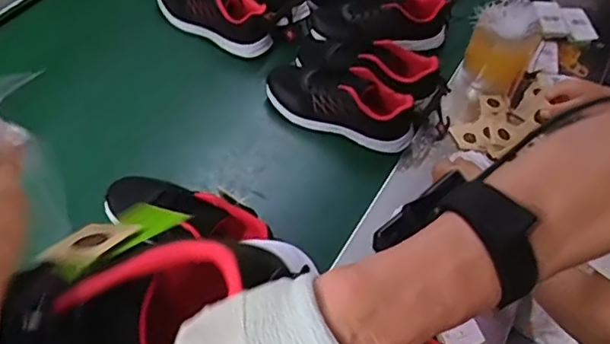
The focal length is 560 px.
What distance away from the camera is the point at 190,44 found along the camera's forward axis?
1077mm

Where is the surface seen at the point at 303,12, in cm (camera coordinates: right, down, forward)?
(-0.4, -29.8, 105.4)

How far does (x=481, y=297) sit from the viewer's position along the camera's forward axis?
0.278 metres

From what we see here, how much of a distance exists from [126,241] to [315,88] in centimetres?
62.7

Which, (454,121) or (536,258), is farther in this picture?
(454,121)

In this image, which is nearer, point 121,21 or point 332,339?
point 332,339

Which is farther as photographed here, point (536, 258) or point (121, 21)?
point (121, 21)

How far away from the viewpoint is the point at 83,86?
109.1 centimetres

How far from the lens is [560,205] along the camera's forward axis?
27.8cm

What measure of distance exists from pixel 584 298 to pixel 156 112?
2.638 feet

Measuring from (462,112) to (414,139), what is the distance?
0.543 feet

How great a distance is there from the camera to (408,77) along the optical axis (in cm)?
96.0

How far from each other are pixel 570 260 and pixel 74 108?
100.8 cm

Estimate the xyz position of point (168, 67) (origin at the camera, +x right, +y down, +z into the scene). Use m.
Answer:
(-0.264, -0.202, 1.088)

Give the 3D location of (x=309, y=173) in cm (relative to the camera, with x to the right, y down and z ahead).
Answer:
(0.9, 0.2, 104.0)

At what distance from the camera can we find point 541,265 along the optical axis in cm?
28.1

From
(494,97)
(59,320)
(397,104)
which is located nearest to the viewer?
(59,320)

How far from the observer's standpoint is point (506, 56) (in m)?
0.962

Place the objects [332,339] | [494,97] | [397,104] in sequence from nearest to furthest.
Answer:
[332,339], [397,104], [494,97]

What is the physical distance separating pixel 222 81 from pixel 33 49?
354mm

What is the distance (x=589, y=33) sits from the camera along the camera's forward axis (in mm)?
1096

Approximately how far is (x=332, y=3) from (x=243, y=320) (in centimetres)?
87.6

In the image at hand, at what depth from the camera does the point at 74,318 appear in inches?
12.46
